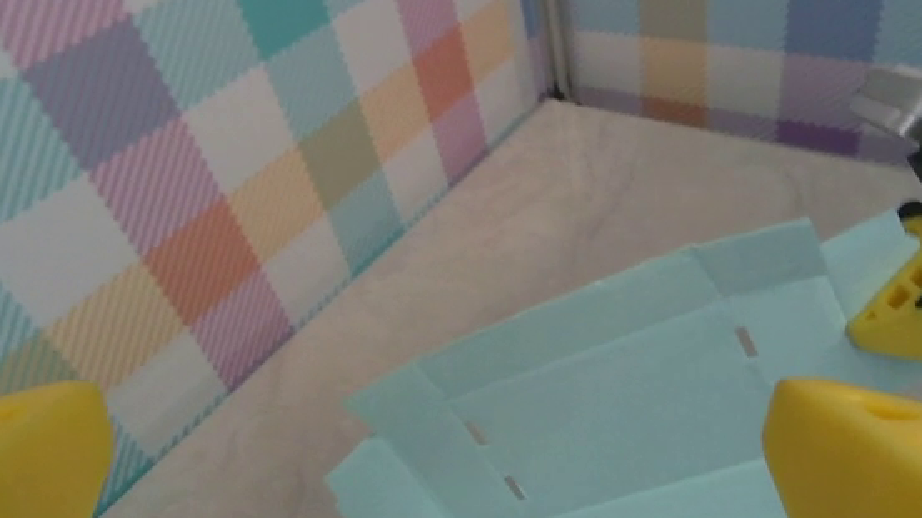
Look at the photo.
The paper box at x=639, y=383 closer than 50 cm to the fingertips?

Yes

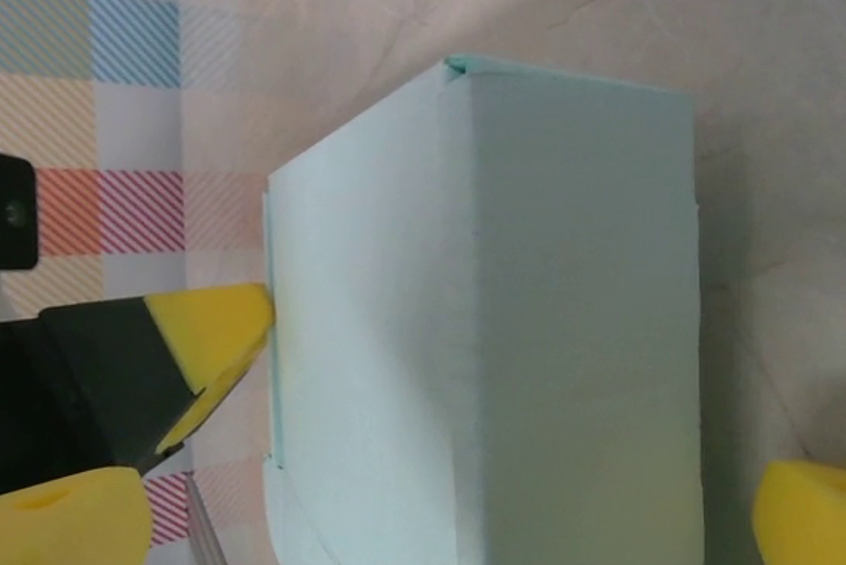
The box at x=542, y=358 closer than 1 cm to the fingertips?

No

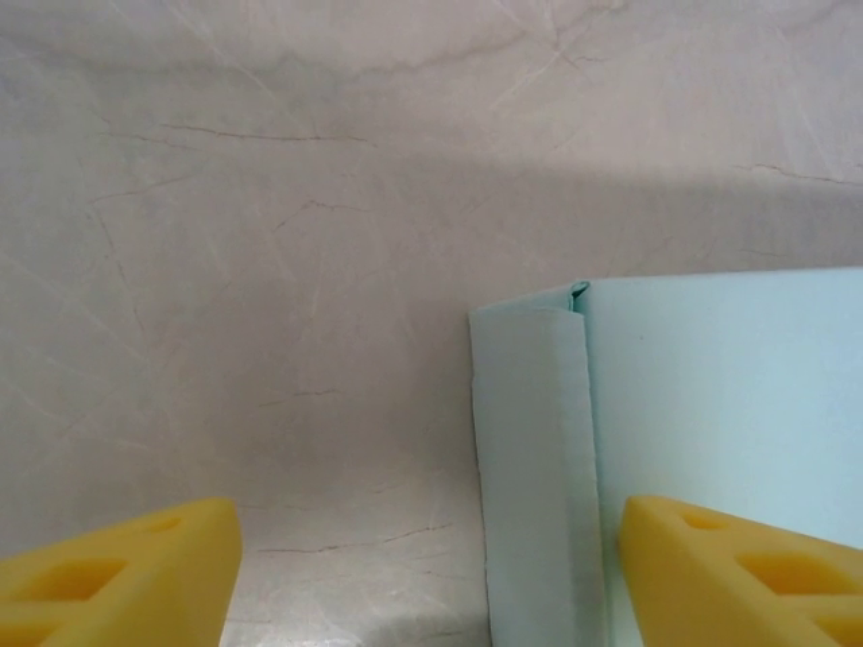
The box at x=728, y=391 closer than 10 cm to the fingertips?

Yes

